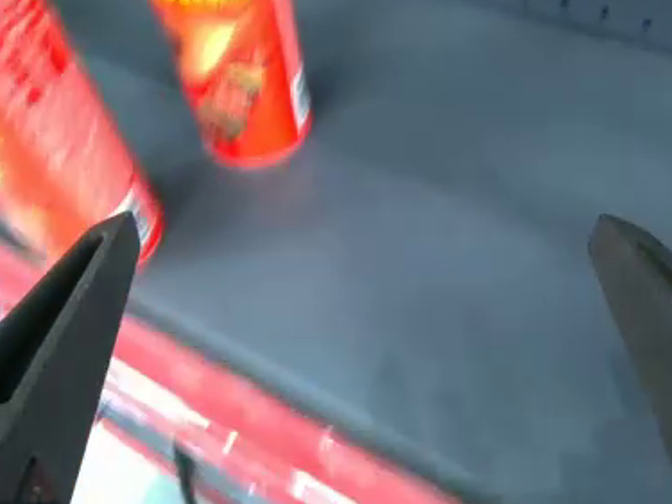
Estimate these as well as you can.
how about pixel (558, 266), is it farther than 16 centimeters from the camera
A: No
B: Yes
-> B
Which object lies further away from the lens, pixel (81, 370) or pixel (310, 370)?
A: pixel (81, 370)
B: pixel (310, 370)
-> B
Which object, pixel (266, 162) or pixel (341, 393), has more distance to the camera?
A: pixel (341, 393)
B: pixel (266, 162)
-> B
